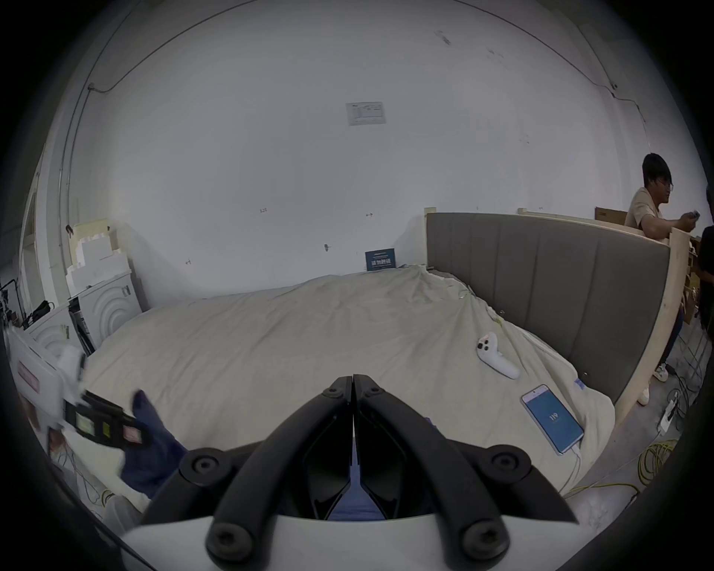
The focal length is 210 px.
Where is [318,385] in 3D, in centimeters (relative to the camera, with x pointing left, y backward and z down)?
(8.5, -43.0, 21.9)

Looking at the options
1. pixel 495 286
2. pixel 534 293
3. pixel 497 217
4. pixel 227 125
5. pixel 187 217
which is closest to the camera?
pixel 534 293

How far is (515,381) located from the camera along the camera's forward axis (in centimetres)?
32.7

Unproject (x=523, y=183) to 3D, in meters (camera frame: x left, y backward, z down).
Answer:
(-1.256, -1.152, -0.781)

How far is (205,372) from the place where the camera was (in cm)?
47.1

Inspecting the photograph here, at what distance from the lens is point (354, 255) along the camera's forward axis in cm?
124.5

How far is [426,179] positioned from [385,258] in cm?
55.1

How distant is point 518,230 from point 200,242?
5.256ft

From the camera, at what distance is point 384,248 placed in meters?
1.244

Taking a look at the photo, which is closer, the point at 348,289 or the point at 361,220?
the point at 348,289

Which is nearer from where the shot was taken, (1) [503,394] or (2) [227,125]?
(1) [503,394]

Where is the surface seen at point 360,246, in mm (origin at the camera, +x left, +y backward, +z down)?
(-19, -1230, -234)

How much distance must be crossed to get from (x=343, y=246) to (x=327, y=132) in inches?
27.29

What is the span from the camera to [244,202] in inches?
42.52

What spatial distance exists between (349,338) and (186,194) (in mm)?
1399

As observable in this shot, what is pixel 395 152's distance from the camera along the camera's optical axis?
106.7cm

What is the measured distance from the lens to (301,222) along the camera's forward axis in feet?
3.791

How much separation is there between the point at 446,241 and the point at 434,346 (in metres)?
0.574

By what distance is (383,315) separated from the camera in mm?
677

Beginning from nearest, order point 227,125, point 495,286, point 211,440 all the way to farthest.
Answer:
point 211,440
point 495,286
point 227,125

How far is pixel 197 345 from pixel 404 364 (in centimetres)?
69.9

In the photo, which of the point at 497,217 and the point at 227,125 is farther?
the point at 227,125

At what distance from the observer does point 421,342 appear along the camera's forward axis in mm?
509
